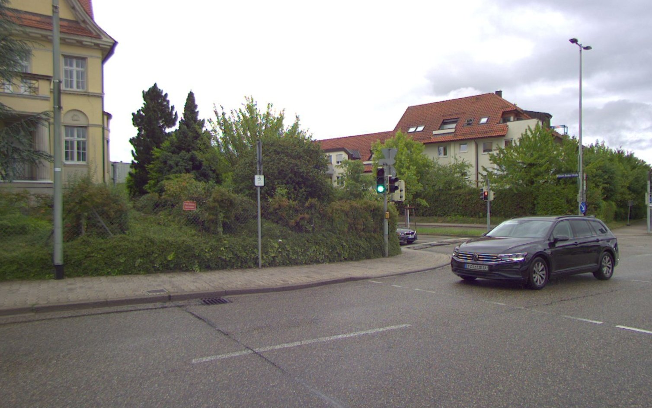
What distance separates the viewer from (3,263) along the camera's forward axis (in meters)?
7.54

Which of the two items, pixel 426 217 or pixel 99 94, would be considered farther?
pixel 426 217

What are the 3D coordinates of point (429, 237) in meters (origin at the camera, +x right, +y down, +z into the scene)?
(6.00, 1.91, 25.38)

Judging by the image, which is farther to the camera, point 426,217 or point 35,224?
point 426,217

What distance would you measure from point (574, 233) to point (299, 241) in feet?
21.1

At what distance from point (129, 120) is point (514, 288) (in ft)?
67.3

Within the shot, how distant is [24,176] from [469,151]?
1643 inches

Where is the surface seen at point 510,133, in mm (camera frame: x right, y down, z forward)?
(19197, -7130, 45638)

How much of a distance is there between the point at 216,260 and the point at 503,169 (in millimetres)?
33156

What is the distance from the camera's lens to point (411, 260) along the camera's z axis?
13112 millimetres

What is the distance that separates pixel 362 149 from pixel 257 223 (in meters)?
48.7

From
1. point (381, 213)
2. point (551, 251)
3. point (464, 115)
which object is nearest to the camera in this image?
point (551, 251)

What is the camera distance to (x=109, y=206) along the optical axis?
915 centimetres

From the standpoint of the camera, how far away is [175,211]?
11.7 metres

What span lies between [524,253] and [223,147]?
1142 centimetres

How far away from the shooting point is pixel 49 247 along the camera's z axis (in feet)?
26.3

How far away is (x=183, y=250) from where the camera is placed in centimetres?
938

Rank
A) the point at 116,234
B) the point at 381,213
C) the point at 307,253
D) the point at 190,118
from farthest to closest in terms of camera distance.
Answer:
the point at 190,118 → the point at 381,213 → the point at 307,253 → the point at 116,234

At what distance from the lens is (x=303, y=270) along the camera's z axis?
9.91 metres

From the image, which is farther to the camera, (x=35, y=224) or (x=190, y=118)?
(x=190, y=118)

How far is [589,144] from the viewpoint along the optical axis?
51865mm

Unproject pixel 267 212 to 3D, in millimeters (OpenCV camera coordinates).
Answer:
(-1906, 256, 13611)

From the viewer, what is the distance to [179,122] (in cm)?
1955
